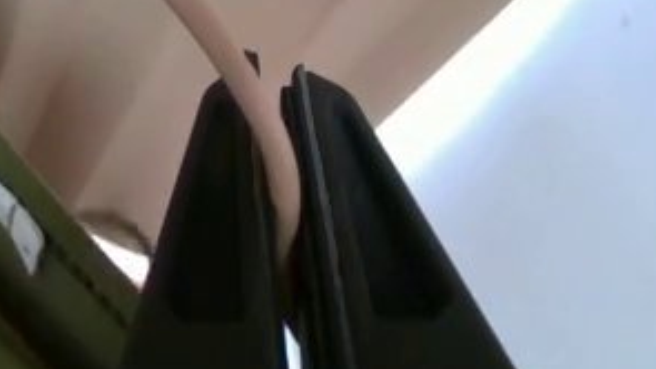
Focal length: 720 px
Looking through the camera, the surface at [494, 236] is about 1.035 m away.
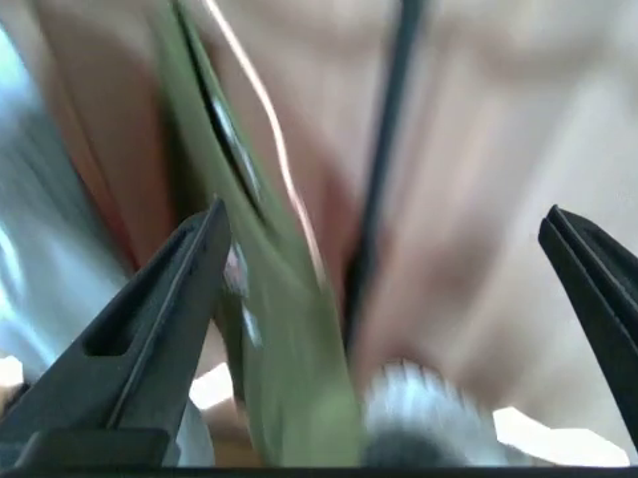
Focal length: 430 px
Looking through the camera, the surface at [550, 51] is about 0.401 m away.
